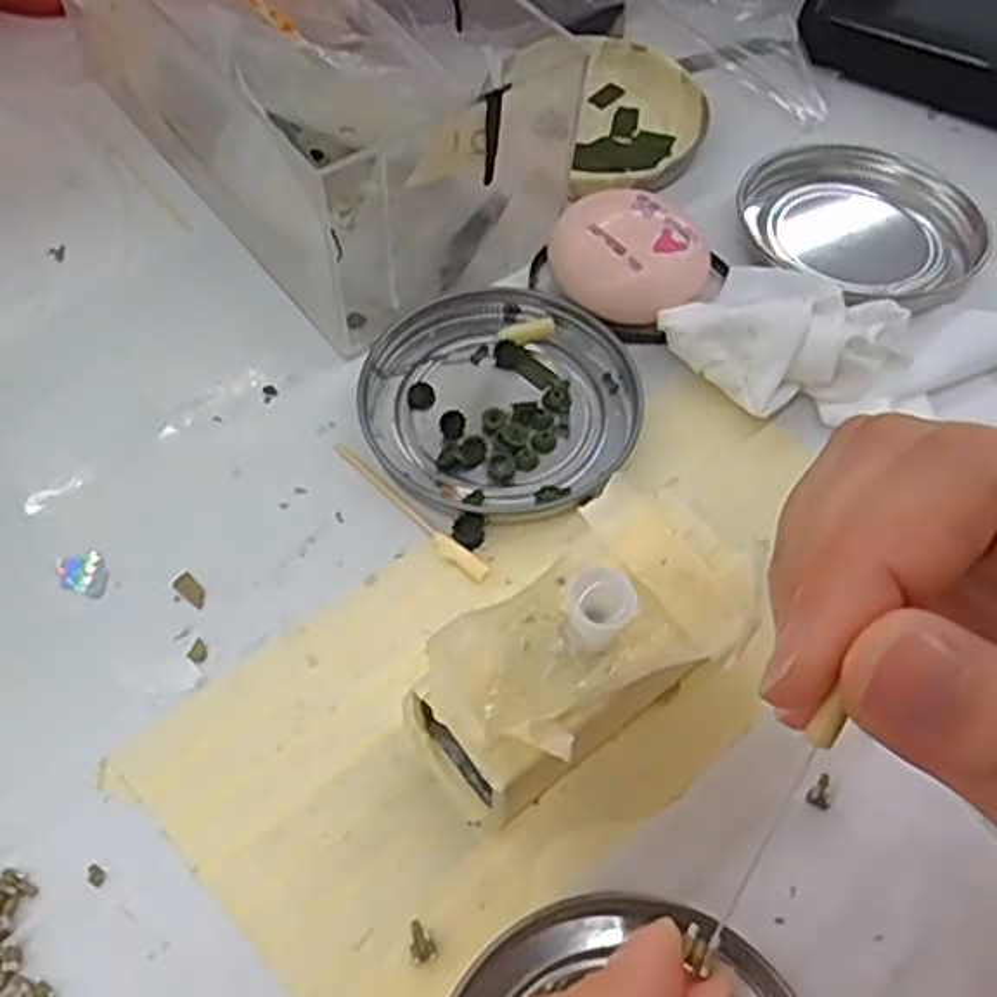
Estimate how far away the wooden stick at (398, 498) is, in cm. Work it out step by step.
Opposite edges: (335, 451), (485, 578)
Real span ≈ 5.3 cm
Span in the image = √((485 − 335)² + (578 − 451)²) = 197 px
Focal length ≈ 980 px
Depth = focal length × real span / span in the image = 980 × 5.3 / 197 = 26.4 cm
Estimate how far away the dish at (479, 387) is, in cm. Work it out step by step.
Opposite edges: (356, 404), (643, 404)
Real span ≈ 8.3 cm
Span in the image = 643 − 356 = 287 px
Depth = focal length × real span / span in the image = 980 × 8.3 / 287 = 28.3 cm
